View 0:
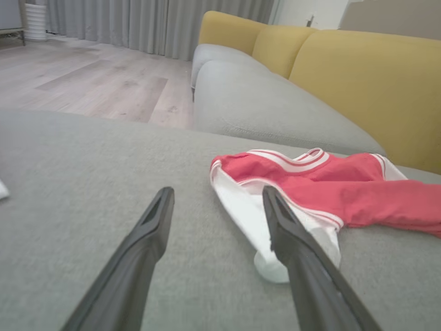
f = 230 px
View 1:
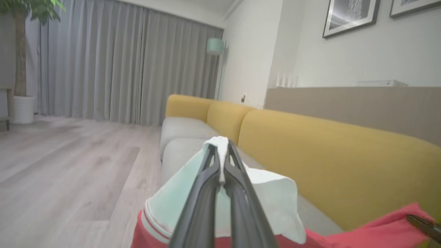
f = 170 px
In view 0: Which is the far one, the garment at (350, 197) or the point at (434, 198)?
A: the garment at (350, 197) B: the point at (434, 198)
B
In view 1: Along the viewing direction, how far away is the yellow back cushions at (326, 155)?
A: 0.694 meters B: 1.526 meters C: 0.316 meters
A
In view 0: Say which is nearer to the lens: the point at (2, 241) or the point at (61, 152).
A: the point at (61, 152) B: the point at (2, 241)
B
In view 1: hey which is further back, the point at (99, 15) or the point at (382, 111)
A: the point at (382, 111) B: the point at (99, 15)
B
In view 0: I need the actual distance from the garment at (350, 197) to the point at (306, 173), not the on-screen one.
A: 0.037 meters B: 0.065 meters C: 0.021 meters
B
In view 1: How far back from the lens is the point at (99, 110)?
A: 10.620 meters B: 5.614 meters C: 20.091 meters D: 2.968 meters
D
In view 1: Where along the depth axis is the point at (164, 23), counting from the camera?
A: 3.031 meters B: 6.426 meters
A
